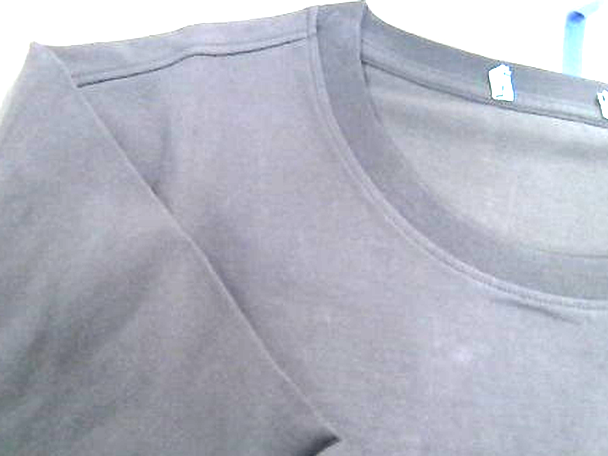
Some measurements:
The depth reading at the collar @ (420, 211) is 24.7 centimeters.
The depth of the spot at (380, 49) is 26.8 centimeters.
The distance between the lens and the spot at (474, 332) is 23.6 centimeters.
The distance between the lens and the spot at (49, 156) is 22.0 centimeters.
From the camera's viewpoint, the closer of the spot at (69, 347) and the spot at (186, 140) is the spot at (69, 347).
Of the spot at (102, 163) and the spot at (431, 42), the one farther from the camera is the spot at (431, 42).
